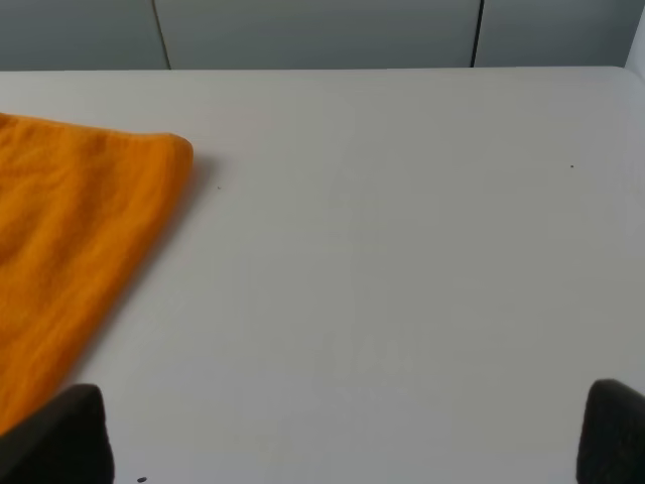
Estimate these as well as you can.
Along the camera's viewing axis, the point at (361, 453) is 37.3 centimetres out.
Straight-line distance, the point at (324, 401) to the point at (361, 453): 4.1 centimetres.
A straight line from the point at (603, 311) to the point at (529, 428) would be 11.4 centimetres long.
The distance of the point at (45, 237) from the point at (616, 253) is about 44.9 centimetres.
